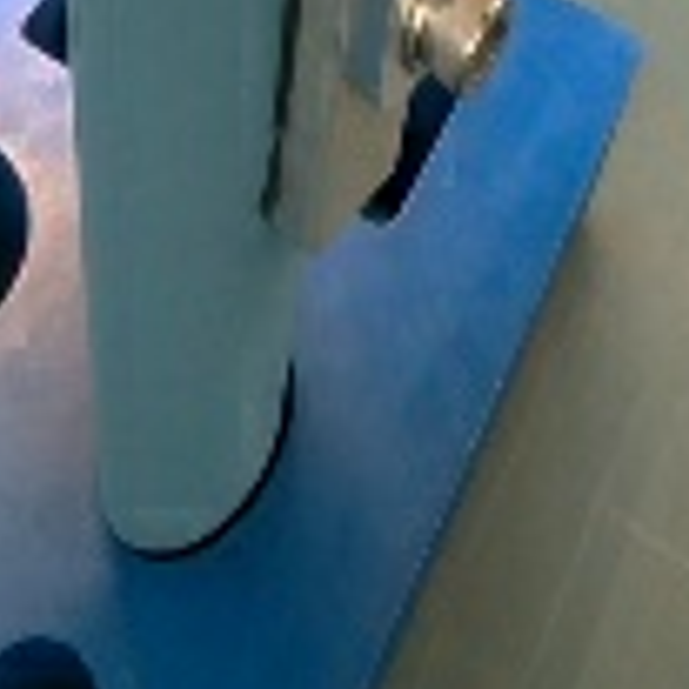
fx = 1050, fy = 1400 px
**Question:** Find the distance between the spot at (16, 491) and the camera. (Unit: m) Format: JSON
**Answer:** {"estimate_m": 0.185}

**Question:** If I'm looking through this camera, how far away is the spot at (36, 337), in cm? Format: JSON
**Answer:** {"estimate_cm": 19.9}

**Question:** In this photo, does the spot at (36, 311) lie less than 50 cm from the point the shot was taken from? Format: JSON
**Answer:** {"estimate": true}

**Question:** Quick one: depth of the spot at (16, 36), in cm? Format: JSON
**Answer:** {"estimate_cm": 23.1}

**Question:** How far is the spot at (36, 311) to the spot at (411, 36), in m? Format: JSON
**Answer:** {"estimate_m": 0.115}

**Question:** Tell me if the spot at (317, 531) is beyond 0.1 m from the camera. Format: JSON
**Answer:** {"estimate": true}

